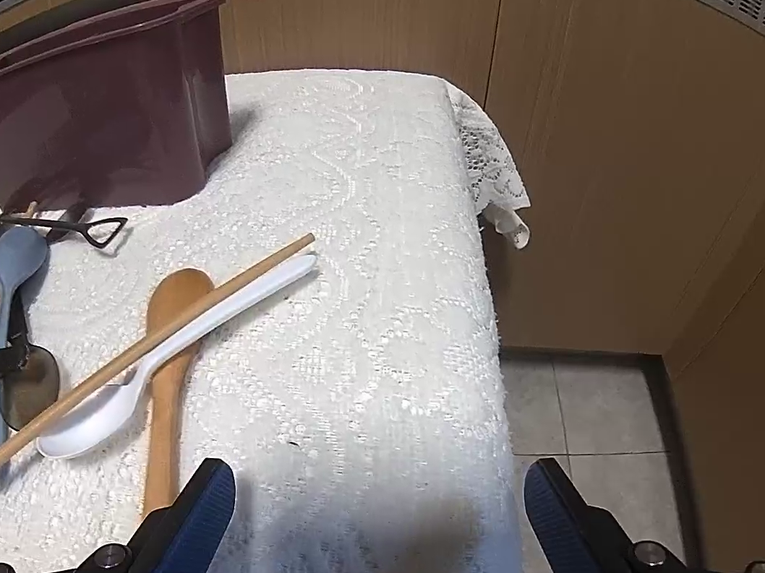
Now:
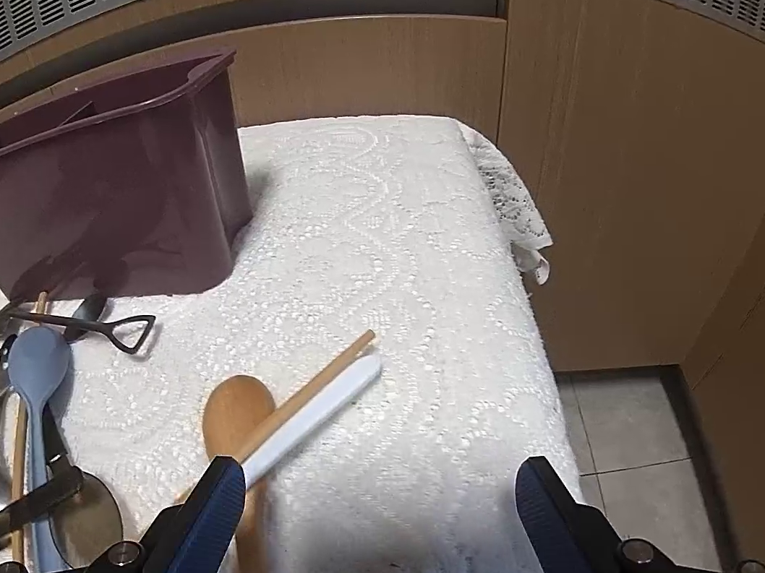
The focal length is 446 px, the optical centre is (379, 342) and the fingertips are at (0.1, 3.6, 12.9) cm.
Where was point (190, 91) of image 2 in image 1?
[178, 19]
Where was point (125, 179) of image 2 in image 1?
[113, 96]
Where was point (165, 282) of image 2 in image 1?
[142, 195]
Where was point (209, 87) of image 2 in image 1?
[198, 20]
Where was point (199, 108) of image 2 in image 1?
[186, 39]
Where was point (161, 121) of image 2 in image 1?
[151, 47]
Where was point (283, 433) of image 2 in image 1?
[212, 312]
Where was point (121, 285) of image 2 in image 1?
[103, 196]
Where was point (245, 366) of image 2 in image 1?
[196, 262]
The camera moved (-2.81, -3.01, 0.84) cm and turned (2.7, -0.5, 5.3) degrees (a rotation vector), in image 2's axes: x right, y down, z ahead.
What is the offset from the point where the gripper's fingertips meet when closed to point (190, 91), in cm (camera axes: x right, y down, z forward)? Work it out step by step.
In image 1: (178, 19)
Lens distortion: too large to triangulate
Depth ≈ 14.9 cm
Right of the camera ≈ -7.7 cm
Down from the camera ≈ -10.2 cm
Offset = (right, down, depth) − fingertips = (-7.7, -10.2, 14.9) − (0.1, 3.6, 12.9) = (-7.8, -13.8, 2.0) cm
Would the fingertips close on that exact spot? no
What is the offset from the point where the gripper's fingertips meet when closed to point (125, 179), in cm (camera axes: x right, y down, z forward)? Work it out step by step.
In image 1: (113, 96)
Lens distortion: too large to triangulate
Depth ≈ 16.3 cm
Right of the camera ≈ -11.1 cm
Down from the camera ≈ -7.1 cm
Offset = (right, down, depth) − fingertips = (-11.1, -7.1, 16.3) − (0.1, 3.6, 12.9) = (-11.2, -10.7, 3.4) cm
Would the fingertips close on that exact spot? no
